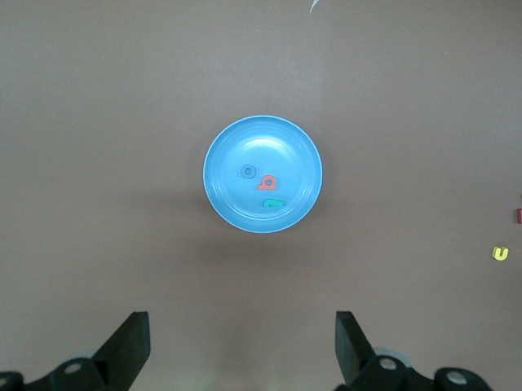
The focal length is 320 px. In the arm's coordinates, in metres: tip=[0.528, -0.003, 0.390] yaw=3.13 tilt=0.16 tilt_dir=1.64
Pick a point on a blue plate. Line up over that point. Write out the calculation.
Blue plate: at (262, 169)
Going straight down, the gripper lands at: (254, 180)
Error right in the picture ≈ 0.014 m
Error up in the picture ≈ 0.019 m
Picture right, in the arm's axes = (cos(yaw), sin(yaw)) = (cos(3.13), sin(3.13)) = (-1.000, 0.012)
Picture up, in the arm's axes = (-sin(yaw), cos(yaw)) = (-0.012, -1.000)
Move = error right * picture right + error up * picture up = 0.014 * (-1.000, 0.012) + 0.019 * (-0.012, -1.000) = (-0.014, -0.019) m
New position = tip + move = (0.528, -0.003) + (-0.014, -0.019) = (0.514, -0.022) m
Distance to move = sqrt((-0.014)^2 + (-0.019)^2) = 0.024 m
Lined up before moving (within 0.02 m)? 0.024 >= 0.02, so no
